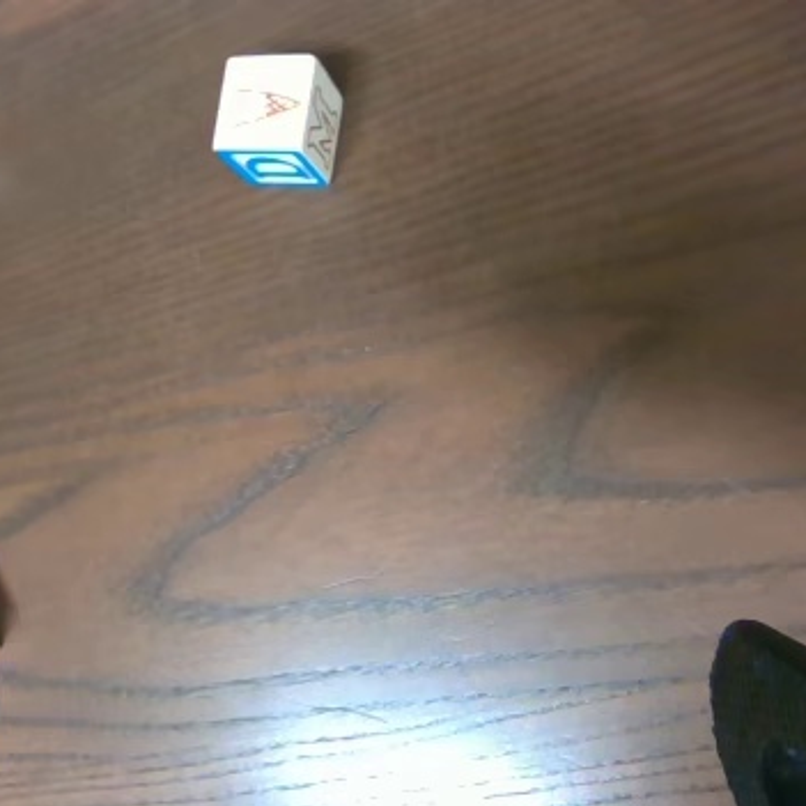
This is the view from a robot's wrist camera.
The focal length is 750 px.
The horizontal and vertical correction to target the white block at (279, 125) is 1.9 centimetres left and 5.6 centimetres up.
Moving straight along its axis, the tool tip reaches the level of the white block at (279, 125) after 16.7 centimetres.
